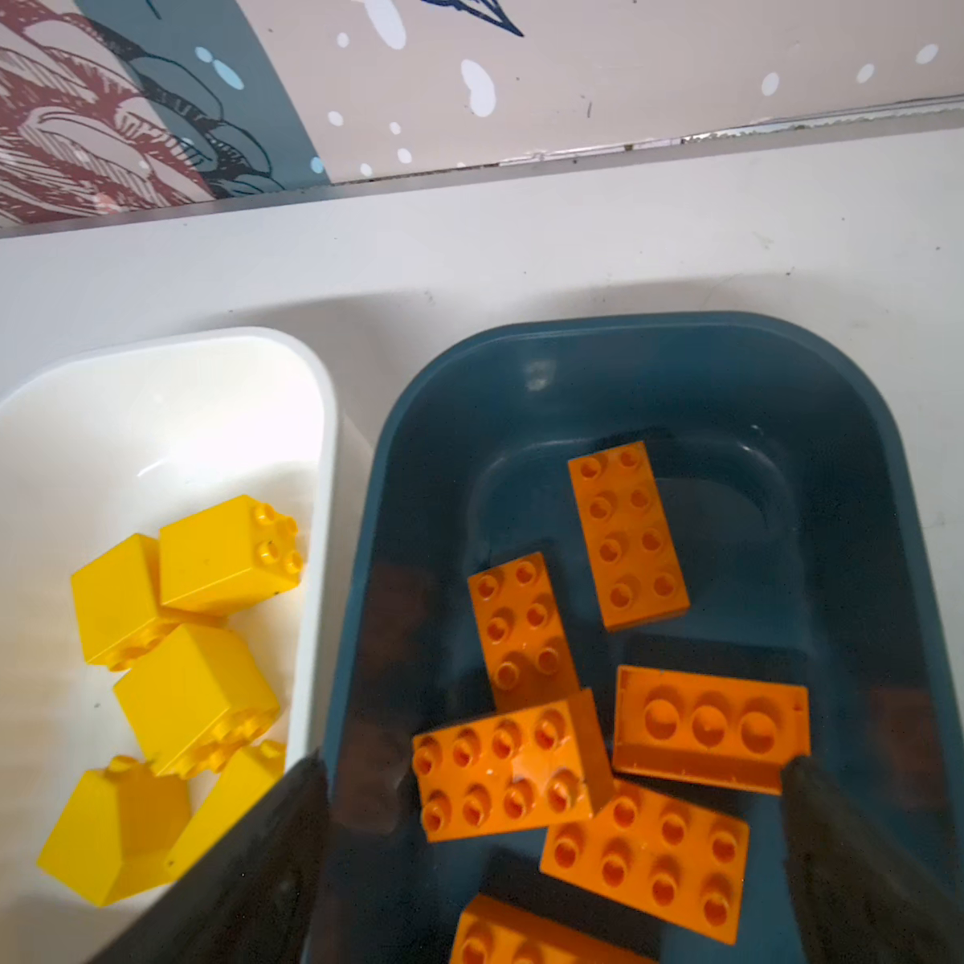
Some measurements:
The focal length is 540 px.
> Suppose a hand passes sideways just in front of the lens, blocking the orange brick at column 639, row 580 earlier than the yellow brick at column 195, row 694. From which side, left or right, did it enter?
right
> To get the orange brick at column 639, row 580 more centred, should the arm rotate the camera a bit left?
no
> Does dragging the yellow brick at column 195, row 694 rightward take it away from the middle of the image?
no
